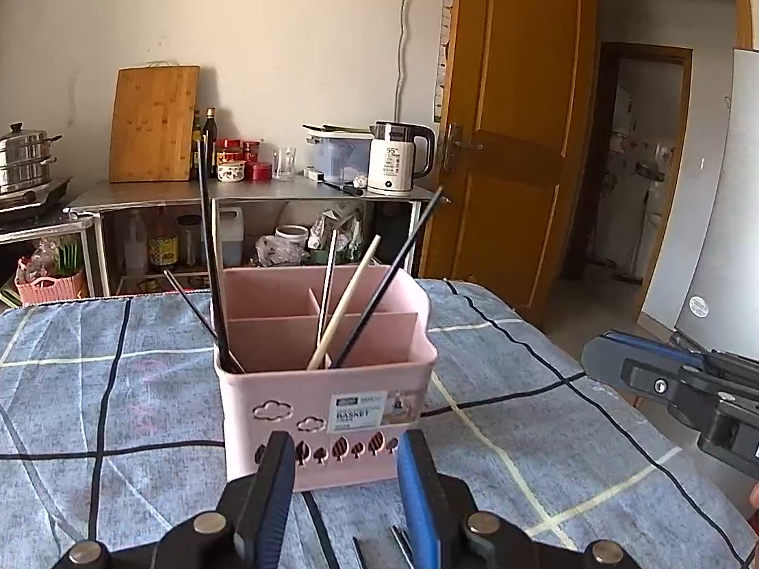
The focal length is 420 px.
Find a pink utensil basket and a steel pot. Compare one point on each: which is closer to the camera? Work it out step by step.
Pink utensil basket: at (343, 418), depth ~ 28.0 cm
Steel pot: at (16, 159), depth ~ 90.5 cm
Compare the depths: 28.0 < 90.5
Closer: pink utensil basket
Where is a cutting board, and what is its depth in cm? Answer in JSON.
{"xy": [153, 100], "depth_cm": 121.4}
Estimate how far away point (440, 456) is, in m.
0.339
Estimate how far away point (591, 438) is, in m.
0.360
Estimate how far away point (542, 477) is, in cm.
31.6
